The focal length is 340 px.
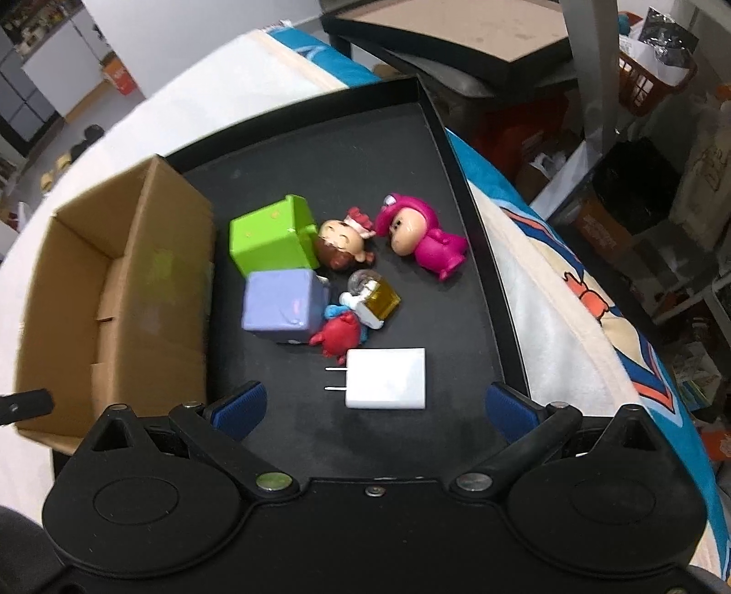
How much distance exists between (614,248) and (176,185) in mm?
710

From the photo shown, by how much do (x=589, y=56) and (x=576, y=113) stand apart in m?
0.409

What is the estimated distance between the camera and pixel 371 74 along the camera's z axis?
0.348 metres

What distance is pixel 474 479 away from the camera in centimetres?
5.7

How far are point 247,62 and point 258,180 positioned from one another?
0.892ft

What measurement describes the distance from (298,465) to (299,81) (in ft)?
1.321

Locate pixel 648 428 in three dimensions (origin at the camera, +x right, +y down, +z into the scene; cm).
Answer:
(7.3, 3.3, 6.4)

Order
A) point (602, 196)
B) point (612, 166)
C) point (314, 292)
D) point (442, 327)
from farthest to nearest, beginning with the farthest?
1. point (602, 196)
2. point (612, 166)
3. point (442, 327)
4. point (314, 292)

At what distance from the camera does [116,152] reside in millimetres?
390

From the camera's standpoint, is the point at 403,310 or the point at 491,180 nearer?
the point at 403,310

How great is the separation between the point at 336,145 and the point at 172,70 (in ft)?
4.690

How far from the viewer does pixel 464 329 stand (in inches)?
8.83

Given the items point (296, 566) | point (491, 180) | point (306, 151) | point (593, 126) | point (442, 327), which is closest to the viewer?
point (296, 566)

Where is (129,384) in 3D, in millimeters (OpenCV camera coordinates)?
(-131, 44, 144)

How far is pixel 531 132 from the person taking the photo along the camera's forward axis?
0.526 m

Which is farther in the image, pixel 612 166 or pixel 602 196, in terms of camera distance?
pixel 602 196

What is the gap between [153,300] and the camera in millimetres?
176

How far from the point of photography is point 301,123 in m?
0.298

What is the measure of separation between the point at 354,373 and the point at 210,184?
0.248 m

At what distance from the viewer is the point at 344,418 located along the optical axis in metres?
0.216

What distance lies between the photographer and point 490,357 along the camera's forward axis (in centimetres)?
21.6

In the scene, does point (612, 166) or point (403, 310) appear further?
point (612, 166)

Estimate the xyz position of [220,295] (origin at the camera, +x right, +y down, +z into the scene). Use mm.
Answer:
(-126, -6, 259)
